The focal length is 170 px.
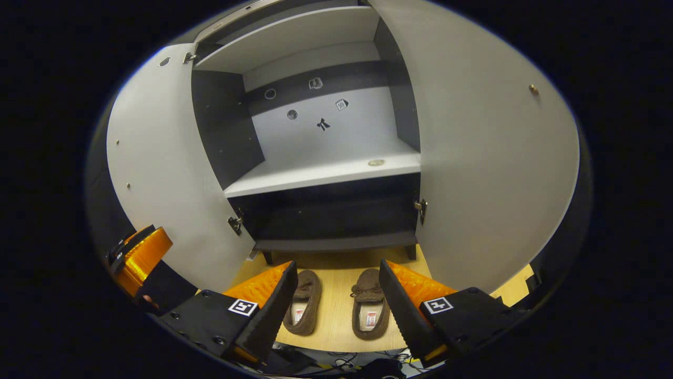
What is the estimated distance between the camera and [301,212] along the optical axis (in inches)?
21.63

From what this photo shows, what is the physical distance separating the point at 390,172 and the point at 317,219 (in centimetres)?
29.2

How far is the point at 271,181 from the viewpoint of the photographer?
34.3cm

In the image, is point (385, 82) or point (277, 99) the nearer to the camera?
point (385, 82)

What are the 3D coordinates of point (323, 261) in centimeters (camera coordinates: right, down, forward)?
(-4.3, 24.2, 48.0)

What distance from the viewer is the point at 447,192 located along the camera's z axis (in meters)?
0.20

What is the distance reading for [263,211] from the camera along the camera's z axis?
0.52 m

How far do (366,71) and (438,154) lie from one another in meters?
0.42

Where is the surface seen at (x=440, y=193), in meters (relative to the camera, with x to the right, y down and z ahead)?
(0.153, 0.000, 0.214)

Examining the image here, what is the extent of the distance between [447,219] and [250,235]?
46.1 centimetres

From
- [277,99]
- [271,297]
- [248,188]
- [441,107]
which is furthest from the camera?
[277,99]

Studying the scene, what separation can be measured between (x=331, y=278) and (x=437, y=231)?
327mm

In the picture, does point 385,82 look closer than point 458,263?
No

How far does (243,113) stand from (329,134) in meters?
0.33

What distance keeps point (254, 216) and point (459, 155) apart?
0.51m

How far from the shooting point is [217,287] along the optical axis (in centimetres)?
23.8

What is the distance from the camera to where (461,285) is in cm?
14.5

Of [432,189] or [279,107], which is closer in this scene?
[432,189]

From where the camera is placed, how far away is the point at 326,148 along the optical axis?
1.831 feet

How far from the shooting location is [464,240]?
0.15 metres

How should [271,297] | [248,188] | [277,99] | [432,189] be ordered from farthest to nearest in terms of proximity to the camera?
1. [277,99]
2. [248,188]
3. [432,189]
4. [271,297]

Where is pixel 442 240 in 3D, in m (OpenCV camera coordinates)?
(0.166, 0.084, 0.216)

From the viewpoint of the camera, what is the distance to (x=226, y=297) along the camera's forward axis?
0.06 meters
